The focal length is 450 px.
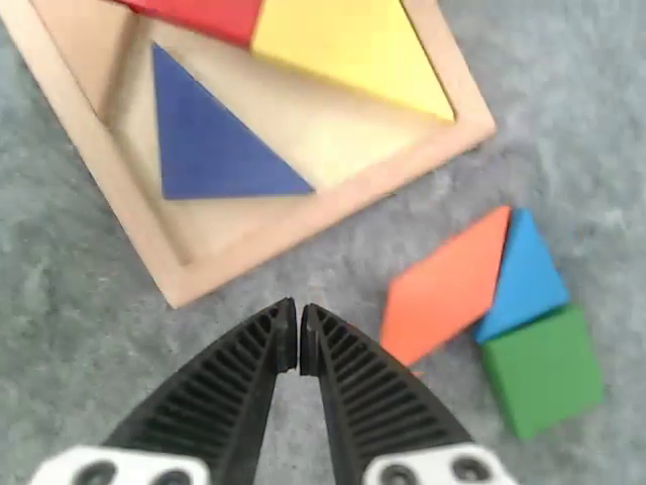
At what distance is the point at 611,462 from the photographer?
6.74 inches

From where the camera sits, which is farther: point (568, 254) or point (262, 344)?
point (568, 254)

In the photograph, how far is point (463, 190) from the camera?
0.526 feet

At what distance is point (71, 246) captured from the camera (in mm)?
150

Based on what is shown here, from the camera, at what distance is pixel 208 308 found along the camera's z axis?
6.12 inches

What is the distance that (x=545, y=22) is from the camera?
16.0 cm

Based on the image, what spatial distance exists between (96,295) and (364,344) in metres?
0.10

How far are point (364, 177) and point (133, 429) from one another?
104 millimetres

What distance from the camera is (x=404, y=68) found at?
147 mm

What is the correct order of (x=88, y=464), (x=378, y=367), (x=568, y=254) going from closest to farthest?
(x=88, y=464) < (x=378, y=367) < (x=568, y=254)

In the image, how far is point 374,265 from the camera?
16.0 centimetres

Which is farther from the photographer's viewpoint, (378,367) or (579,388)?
(579,388)

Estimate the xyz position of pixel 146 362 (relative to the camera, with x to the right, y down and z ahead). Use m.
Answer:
(-0.063, 0.040, 0.154)

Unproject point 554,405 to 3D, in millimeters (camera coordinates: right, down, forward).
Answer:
(77, 56, 158)

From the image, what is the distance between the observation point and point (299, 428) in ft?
0.53

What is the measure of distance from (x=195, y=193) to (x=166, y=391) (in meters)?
0.07

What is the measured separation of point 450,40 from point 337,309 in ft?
0.32

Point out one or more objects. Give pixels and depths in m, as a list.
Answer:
- light blue triangle (527, 278): 0.156 m
- green square (544, 368): 0.157 m
- carpet (81, 334): 0.152 m
- orange parallelogram (449, 282): 0.154 m
